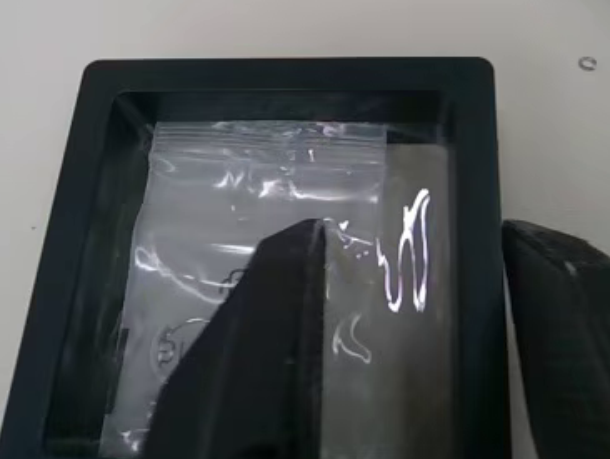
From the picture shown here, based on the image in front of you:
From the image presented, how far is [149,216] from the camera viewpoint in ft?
0.39

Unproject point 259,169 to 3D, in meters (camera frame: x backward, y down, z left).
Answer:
(-0.116, -0.011, 0.008)

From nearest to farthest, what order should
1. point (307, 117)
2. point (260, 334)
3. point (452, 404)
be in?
1. point (260, 334)
2. point (452, 404)
3. point (307, 117)

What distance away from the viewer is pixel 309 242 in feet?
0.29

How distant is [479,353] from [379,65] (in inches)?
1.90

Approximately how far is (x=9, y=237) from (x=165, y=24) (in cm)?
5.4

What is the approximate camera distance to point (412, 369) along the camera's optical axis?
0.327ft

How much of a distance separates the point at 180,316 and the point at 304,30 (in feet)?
0.21

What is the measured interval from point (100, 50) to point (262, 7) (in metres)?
0.04

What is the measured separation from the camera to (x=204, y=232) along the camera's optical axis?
11.6 cm

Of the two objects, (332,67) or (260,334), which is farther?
(332,67)

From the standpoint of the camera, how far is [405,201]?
109mm

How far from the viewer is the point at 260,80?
110mm

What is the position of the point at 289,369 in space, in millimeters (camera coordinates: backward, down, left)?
(-65, 14, 1)

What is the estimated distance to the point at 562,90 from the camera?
0.399 feet

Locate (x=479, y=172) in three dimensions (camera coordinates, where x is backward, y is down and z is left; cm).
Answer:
(-9.7, -0.9, -2.6)

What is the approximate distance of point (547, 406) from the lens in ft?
0.26

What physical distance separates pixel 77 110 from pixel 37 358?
0.134 ft

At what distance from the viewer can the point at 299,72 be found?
0.356 feet

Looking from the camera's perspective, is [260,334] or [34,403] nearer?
[260,334]

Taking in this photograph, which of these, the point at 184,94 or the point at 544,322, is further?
the point at 184,94

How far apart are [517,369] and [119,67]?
83 mm

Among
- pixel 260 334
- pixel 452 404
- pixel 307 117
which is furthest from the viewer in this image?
pixel 307 117
